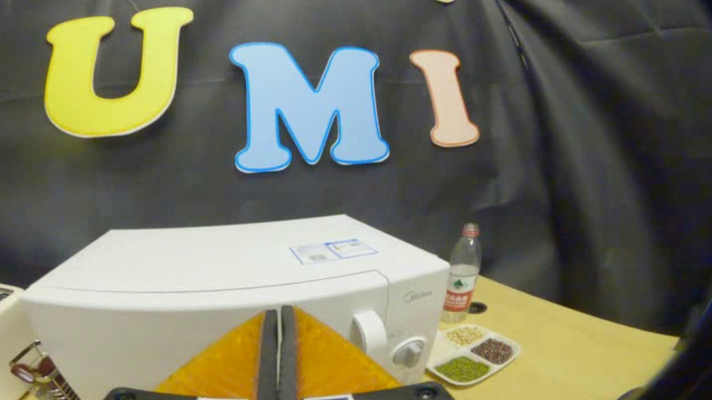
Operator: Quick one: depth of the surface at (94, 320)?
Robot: 18.1 centimetres.
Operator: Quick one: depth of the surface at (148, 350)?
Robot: 20.4 centimetres.
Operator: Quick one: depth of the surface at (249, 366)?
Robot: 9.8 centimetres.
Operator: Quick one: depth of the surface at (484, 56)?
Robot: 91.3 centimetres.
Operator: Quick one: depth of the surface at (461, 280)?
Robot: 57.6 centimetres.
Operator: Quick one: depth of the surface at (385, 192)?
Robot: 75.1 centimetres.
